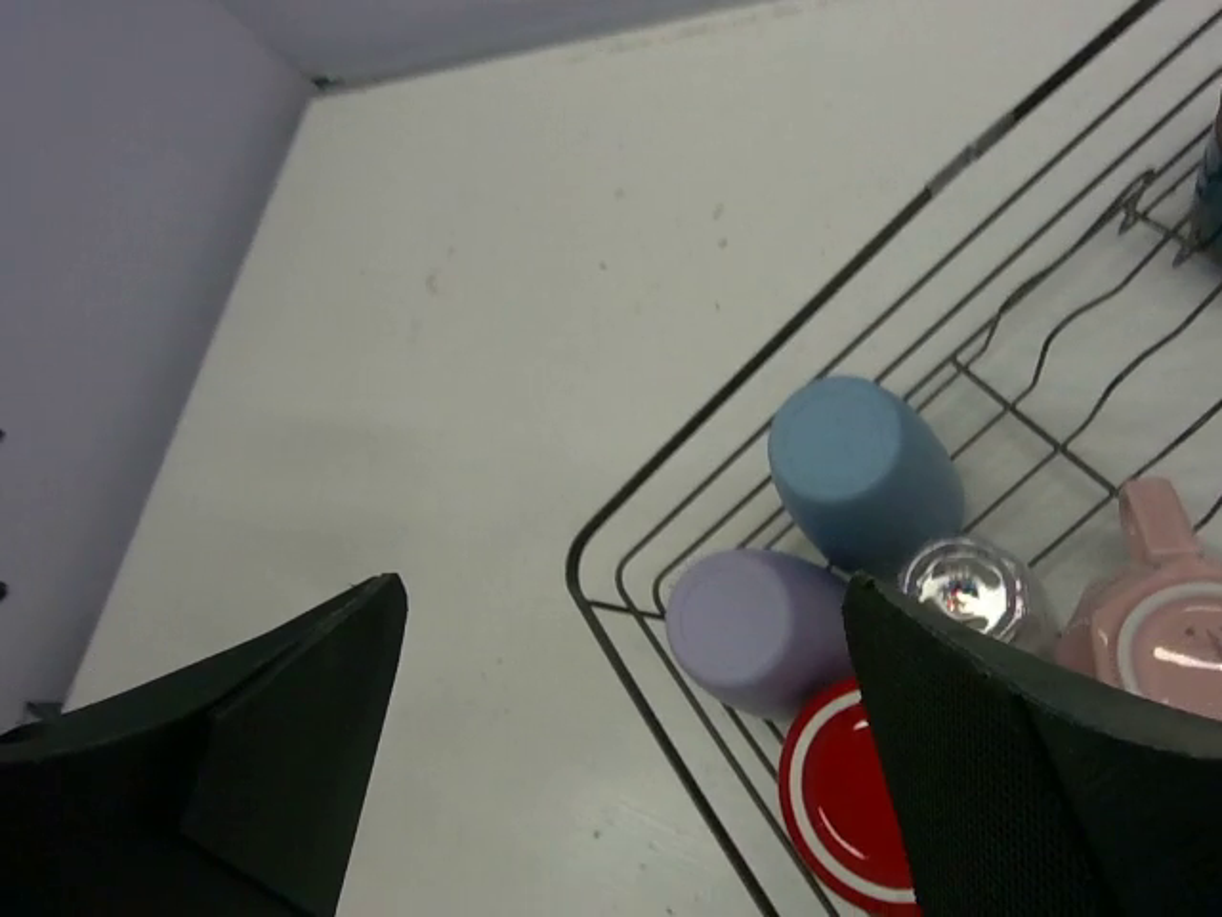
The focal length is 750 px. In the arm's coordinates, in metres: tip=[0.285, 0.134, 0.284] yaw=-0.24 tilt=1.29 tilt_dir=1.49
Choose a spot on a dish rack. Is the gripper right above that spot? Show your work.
Dish rack: at (1054, 342)
Going straight down, the gripper lands at: (833, 655)
Gap right in the picture ~ 0.102 m
Gap up in the picture ~ 0.162 m
Picture right, in the arm's axes = (cos(yaw), sin(yaw)) = (cos(-0.24), sin(-0.24)) = (0.971, -0.238)
Picture up, in the arm's axes = (-sin(yaw), cos(yaw)) = (0.238, 0.971)
Move = gap right * picture right + gap up * picture up = 0.102 * (0.971, -0.238) + 0.162 * (0.238, 0.971) = (0.138, 0.133) m
New position = tip + move = (0.285, 0.134) + (0.138, 0.133) = (0.423, 0.267) m
Distance to move = sqrt(0.138**2 + 0.133**2) = 0.192 m
Lined up (within 0.02 m)? 0.192 >= 0.02, so no
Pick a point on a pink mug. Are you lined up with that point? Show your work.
Pink mug: at (1142, 631)
Going straight down, the gripper lands at: (833, 655)
Gap right in the picture ~ 0.097 m
Gap up in the picture ~ -0.003 m
Picture right, in the arm's axes = (cos(yaw), sin(yaw)) = (cos(-0.24), sin(-0.24)) = (0.971, -0.238)
Picture up, in the arm's axes = (-sin(yaw), cos(yaw)) = (0.238, 0.971)
Move = gap right * picture right + gap up * picture up = 0.097 * (0.971, -0.238) + (-0.003) * (0.238, 0.971) = (0.093, -0.026) m
New position = tip + move = (0.285, 0.134) + (0.093, -0.026) = (0.378, 0.108) m
Distance to move = sqrt(0.093**2 + (-0.026)**2) = 0.097 m
Lined up (within 0.02 m)? 0.097 >= 0.02, so no
